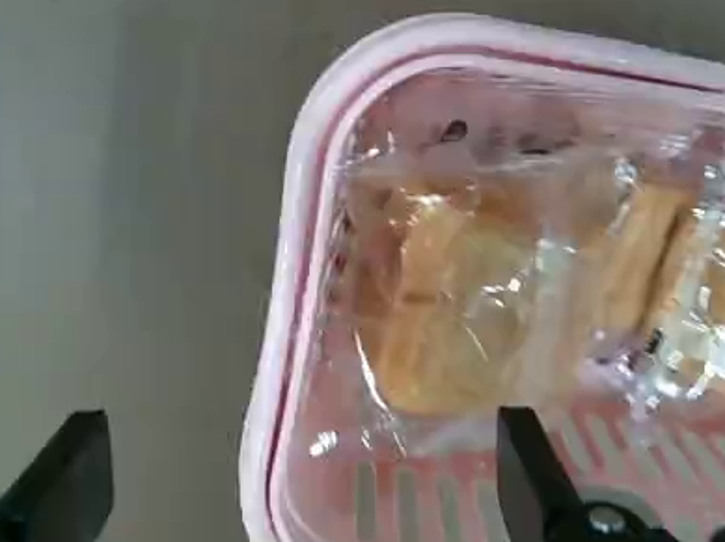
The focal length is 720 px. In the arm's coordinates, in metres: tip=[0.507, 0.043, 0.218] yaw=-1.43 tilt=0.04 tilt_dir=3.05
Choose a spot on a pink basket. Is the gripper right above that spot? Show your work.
Pink basket: at (356, 528)
Going straight down, the gripper lands at: (323, 315)
Error right in the image ~ 0.009 m
Error up in the image ~ -0.108 m
Image right, in the arm's axes = (cos(yaw), sin(yaw)) = (cos(-1.43), sin(-1.43)) = (0.140, -0.990)
Image up, in the arm's axes = (-sin(yaw), cos(yaw)) = (0.990, 0.140)
Move = error right * image right + error up * image up = 0.009 * (0.140, -0.990) + (-0.108) * (0.990, 0.140) = (-0.106, -0.024) m
Target = tip + move = (0.507, 0.043) + (-0.106, -0.024) = (0.401, 0.019) m
Length of the move = sqrt((-0.106)**2 + (-0.024)**2) = 0.109 m
Lined up (within 0.02 m)? 0.109 >= 0.02, so no
